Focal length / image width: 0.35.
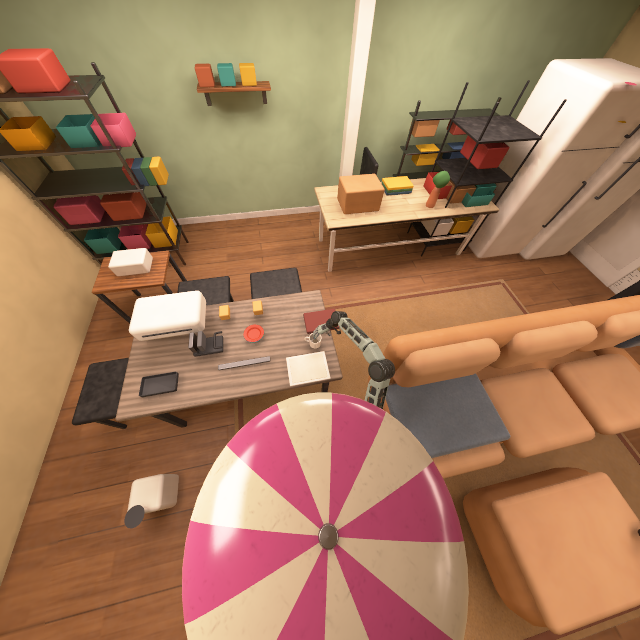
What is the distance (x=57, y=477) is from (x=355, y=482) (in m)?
2.79

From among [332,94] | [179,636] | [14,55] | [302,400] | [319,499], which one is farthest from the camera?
[332,94]

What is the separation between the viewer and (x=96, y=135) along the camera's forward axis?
6.712 ft

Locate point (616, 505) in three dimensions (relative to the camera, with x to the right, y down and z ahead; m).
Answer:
(1.946, 1.218, 1.621)

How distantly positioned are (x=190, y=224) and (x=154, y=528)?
11.776 ft

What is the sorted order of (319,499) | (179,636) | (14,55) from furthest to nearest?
(14,55)
(179,636)
(319,499)

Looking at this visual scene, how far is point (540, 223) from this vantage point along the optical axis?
3093 millimetres

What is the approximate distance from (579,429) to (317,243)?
3.20 metres

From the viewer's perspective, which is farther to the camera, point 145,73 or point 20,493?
point 145,73

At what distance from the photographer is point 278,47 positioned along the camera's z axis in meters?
2.40

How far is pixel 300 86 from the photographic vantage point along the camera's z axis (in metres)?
2.67

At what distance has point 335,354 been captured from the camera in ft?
5.91

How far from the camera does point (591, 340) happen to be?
5.261ft

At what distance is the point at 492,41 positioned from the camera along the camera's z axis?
8.765 feet

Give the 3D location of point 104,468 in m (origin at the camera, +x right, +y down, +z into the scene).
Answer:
(-1.773, 1.222, 2.032)

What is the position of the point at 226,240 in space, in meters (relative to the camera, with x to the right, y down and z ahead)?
(-1.340, -1.139, 3.539)

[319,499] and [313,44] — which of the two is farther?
[313,44]

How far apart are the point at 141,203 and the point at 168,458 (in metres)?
2.61

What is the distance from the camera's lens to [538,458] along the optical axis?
7.057 ft

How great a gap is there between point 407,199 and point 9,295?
3850 millimetres

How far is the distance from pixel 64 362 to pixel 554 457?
4.58 m

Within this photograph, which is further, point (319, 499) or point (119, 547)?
point (119, 547)

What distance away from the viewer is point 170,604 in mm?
1638
